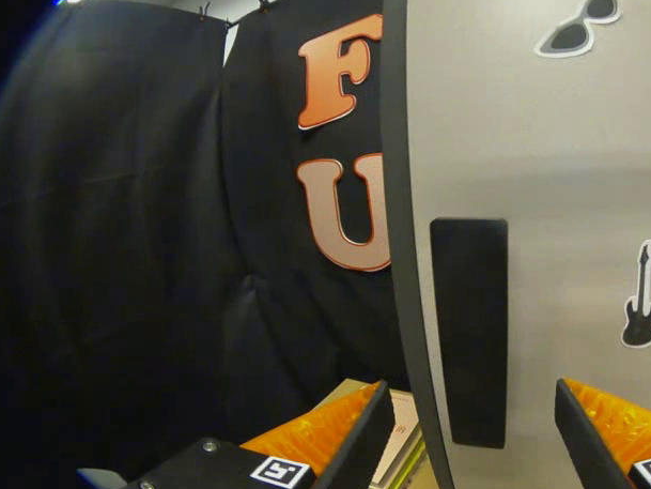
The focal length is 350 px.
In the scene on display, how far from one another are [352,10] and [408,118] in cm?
85.9

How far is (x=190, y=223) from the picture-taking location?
3.227 feet

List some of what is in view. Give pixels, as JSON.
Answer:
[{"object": "guitar", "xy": [640, 298]}]

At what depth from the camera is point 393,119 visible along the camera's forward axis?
0.204 meters

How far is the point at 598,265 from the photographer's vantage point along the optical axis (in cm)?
14.8

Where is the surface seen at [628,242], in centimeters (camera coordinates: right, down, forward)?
(15.8, -0.1, 13.5)

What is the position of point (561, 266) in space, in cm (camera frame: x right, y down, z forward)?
(12.9, 1.5, 16.2)

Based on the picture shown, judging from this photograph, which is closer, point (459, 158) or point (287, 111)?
point (459, 158)

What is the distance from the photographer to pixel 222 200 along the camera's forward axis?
3.422 feet

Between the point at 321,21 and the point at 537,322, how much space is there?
1.043m

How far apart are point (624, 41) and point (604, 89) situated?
40 mm

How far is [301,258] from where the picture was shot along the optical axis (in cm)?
101.0

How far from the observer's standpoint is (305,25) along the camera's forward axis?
87.6 cm

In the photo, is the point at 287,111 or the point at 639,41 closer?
the point at 639,41

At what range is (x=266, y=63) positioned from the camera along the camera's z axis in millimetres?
979

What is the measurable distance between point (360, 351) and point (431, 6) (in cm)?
96.3

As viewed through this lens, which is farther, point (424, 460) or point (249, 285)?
point (249, 285)

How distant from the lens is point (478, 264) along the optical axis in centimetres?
19.1
